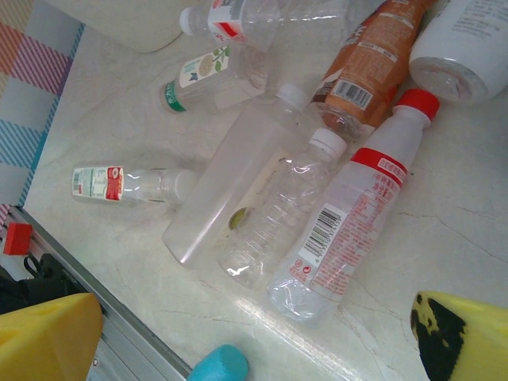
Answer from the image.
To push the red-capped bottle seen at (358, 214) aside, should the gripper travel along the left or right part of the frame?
right

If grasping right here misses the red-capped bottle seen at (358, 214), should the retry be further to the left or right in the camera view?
right

